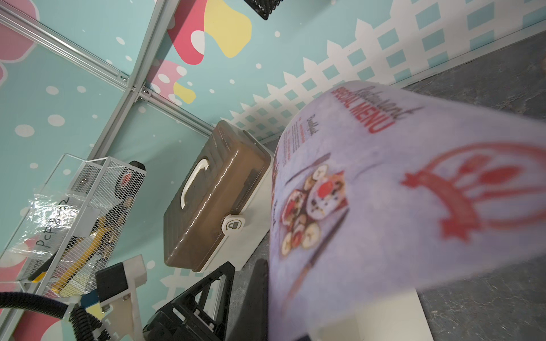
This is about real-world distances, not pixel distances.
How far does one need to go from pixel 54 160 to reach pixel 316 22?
0.662 meters

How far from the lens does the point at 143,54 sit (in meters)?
0.452

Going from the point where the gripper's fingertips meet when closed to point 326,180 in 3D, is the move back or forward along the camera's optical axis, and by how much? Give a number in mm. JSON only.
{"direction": "back", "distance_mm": 19}

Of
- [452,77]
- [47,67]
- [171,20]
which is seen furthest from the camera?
[47,67]

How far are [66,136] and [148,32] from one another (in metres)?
0.328

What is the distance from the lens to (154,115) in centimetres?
63.2

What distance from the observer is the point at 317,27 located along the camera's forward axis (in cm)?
38.4

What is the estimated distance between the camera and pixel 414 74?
431mm

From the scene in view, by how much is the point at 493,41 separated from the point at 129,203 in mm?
777

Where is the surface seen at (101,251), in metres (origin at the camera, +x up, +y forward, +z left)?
(-0.162, 0.386, 0.337)

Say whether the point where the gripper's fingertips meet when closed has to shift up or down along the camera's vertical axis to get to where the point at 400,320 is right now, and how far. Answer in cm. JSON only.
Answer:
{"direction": "down", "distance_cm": 16.3}

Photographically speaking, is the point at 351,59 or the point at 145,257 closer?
the point at 351,59

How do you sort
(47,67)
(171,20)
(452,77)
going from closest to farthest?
(452,77), (171,20), (47,67)

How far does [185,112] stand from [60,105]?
0.305 meters

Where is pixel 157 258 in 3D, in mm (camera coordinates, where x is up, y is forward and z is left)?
(-258, 567, 328)

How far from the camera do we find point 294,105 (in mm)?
577

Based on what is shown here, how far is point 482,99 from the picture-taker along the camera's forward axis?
0.310 m

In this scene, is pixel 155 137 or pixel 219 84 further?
pixel 155 137

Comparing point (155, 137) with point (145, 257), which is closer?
point (145, 257)

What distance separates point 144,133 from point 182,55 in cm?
26.6

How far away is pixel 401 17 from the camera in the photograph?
0.346m

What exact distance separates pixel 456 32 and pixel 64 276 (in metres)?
0.822

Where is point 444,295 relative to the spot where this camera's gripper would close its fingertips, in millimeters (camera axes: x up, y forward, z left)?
(-117, 167, -242)

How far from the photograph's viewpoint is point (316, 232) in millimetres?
67

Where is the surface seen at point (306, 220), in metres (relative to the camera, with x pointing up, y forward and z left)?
(-0.020, 0.072, -0.015)

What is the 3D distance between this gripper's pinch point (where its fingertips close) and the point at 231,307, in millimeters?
552

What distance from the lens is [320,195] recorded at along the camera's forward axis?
0.074m
